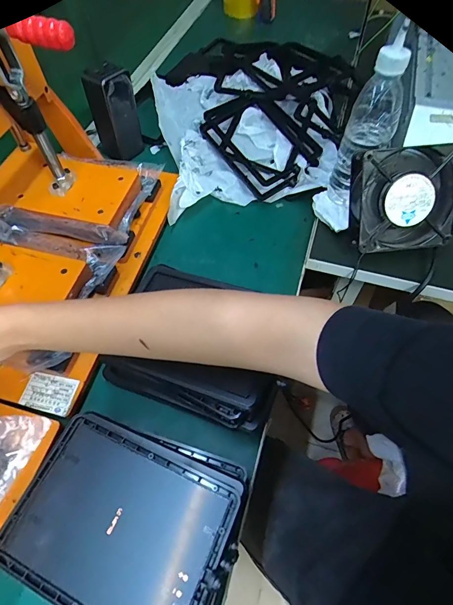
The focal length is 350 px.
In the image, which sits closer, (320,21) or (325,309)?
(325,309)

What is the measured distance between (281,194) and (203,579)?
18.56 inches

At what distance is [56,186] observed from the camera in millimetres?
460

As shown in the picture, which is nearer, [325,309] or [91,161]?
[325,309]

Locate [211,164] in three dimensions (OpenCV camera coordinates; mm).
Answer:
(-24, -220, 565)

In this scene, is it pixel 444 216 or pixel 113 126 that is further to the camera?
pixel 113 126

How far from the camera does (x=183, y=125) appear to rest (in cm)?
62.3

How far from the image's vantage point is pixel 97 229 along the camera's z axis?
0.420 metres

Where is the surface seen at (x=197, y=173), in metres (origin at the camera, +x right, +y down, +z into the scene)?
(-0.045, -0.199, 0.547)

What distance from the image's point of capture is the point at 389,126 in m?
0.441

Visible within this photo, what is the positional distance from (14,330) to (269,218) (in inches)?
14.82

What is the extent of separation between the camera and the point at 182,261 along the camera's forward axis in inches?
19.42

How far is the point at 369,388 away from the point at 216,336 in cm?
9.8

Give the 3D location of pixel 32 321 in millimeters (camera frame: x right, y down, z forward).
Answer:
(-145, 14, 265)

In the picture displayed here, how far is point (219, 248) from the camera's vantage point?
1.645 ft

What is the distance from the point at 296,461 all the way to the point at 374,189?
1.347ft

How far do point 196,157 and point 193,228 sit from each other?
0.124m

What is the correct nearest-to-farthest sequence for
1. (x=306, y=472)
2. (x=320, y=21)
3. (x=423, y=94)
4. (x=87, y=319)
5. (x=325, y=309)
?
(x=325, y=309) < (x=87, y=319) < (x=423, y=94) < (x=306, y=472) < (x=320, y=21)

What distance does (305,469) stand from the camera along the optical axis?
53.7 centimetres

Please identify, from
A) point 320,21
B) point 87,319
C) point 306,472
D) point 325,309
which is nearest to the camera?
point 325,309

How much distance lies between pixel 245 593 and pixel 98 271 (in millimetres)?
881

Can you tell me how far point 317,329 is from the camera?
22.1cm

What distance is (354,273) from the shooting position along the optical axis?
1.535 ft
